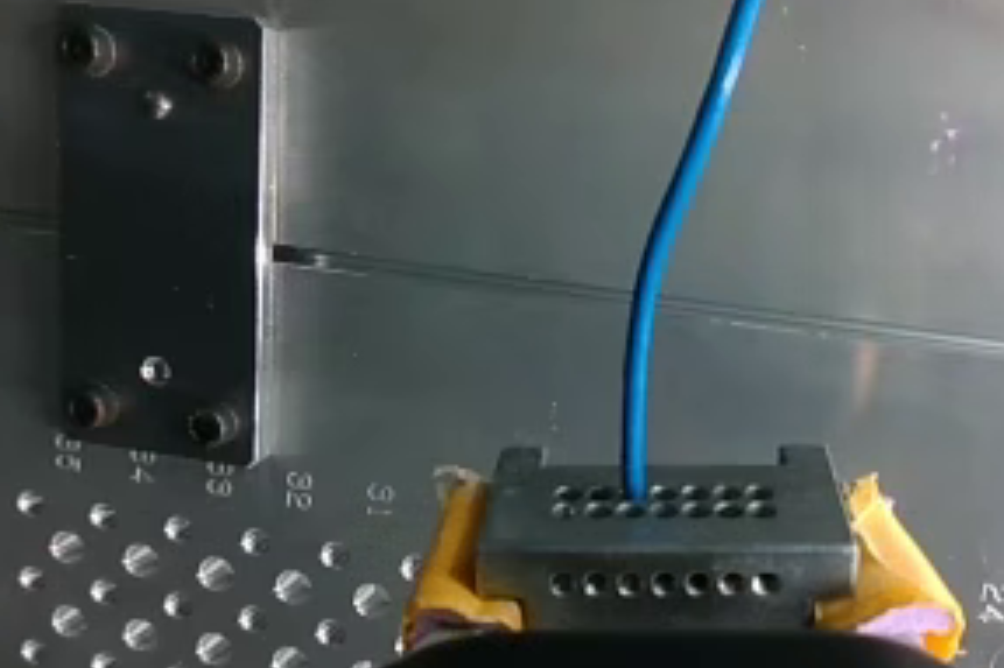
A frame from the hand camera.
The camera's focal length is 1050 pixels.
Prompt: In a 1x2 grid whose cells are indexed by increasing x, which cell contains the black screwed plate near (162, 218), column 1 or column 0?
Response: column 0

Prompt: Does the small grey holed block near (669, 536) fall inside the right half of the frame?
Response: yes

